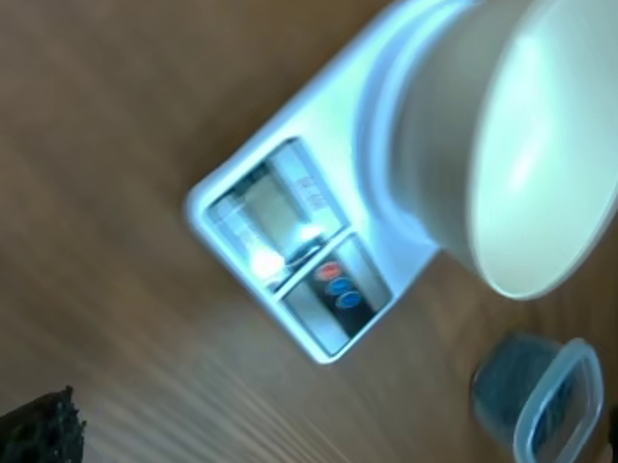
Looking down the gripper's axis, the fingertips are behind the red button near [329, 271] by 21 centimeters.
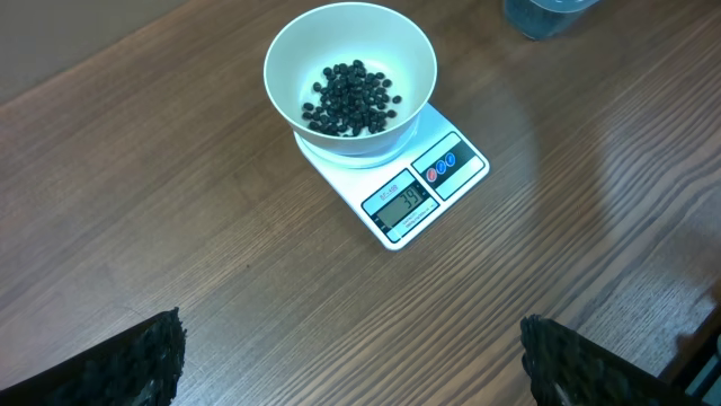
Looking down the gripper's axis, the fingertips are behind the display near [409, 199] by 28 centimeters.
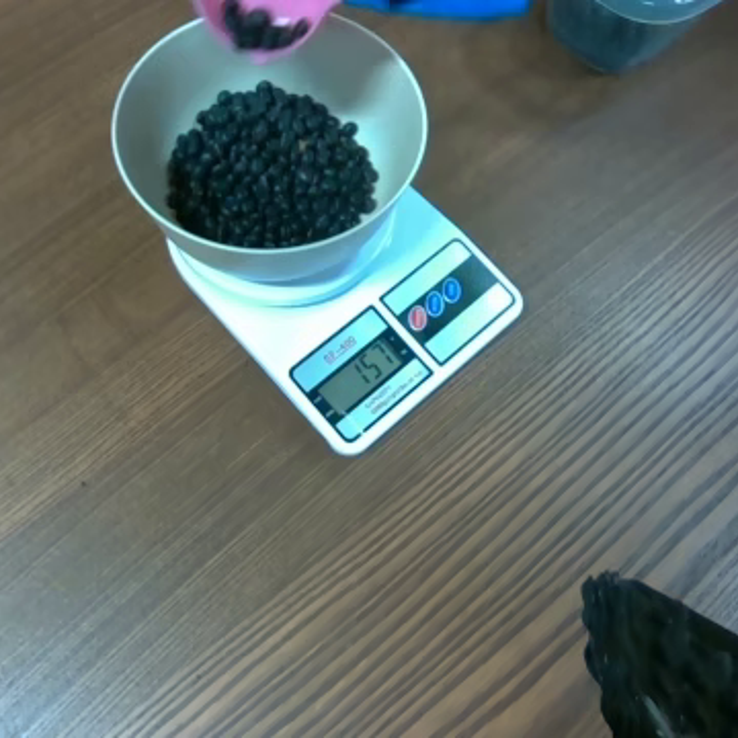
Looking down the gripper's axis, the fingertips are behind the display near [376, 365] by 28 centimeters.
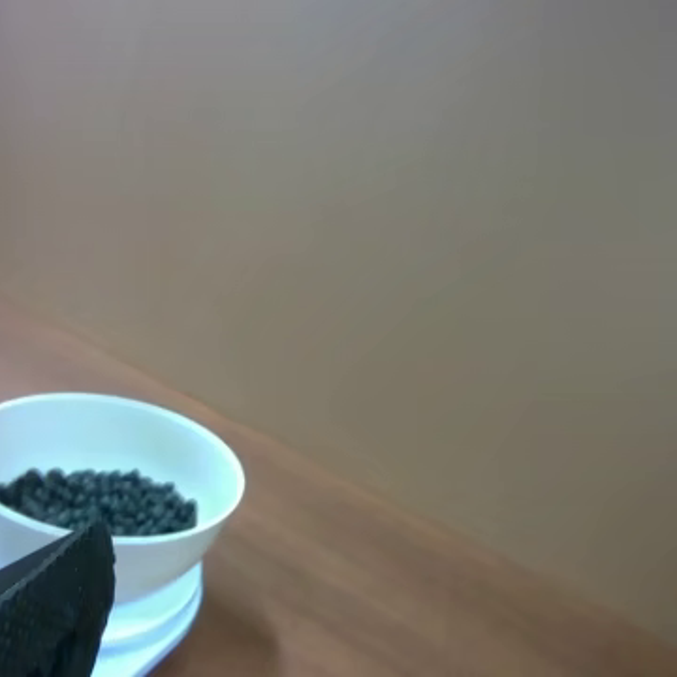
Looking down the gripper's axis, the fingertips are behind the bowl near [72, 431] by 29 centimeters.
